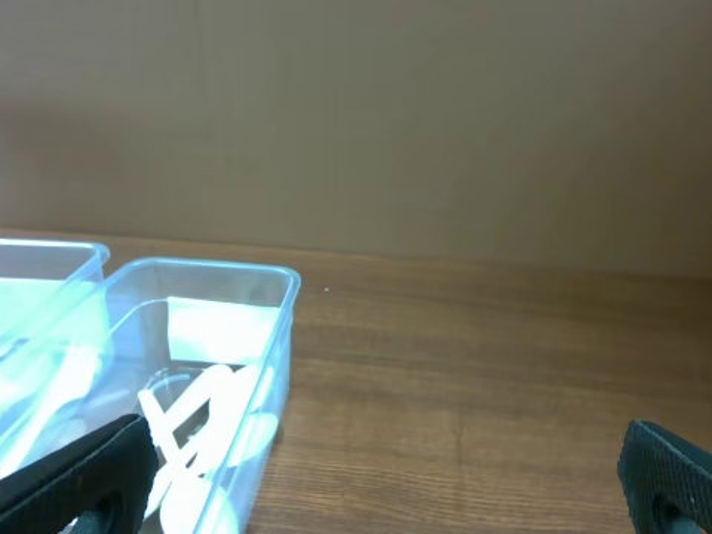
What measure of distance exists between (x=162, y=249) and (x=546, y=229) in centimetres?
49.1

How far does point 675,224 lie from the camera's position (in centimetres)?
58.3

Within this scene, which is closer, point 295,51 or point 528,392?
point 528,392

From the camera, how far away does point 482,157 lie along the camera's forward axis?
564mm

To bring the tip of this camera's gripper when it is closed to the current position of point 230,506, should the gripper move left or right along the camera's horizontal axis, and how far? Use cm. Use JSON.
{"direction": "left", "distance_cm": 7.3}

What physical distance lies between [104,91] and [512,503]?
0.589m

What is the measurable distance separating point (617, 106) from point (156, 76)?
0.519 metres

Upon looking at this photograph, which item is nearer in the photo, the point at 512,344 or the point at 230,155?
the point at 512,344

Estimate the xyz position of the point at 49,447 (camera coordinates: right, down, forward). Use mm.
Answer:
(-204, 120, 333)

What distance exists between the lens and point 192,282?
1.233 feet

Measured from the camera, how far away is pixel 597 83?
0.508 m

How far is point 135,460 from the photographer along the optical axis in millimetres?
91

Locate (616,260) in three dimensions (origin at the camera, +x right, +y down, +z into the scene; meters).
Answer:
(0.347, -0.009, 0.618)

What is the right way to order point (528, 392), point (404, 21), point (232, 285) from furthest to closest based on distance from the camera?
point (404, 21) → point (528, 392) → point (232, 285)

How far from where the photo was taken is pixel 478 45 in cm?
50.0

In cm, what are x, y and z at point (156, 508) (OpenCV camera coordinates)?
(-11.4, 13.8, 28.2)

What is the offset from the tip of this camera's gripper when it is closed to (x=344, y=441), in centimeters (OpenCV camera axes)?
(-1.3, 9.0, 25.0)

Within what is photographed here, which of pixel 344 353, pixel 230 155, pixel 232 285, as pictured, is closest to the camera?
pixel 232 285

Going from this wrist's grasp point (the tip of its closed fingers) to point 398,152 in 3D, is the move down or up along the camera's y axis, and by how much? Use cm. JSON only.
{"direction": "up", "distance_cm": 17.1}

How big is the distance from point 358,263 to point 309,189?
0.366ft

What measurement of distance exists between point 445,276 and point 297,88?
28.1cm

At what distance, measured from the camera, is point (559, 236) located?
60.7 centimetres

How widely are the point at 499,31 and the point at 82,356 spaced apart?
0.485 m

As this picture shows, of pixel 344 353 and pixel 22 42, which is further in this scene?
pixel 22 42

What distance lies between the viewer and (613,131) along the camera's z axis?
1.746 ft

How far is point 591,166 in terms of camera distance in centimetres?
55.6

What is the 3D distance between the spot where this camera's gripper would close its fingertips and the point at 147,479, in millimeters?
47
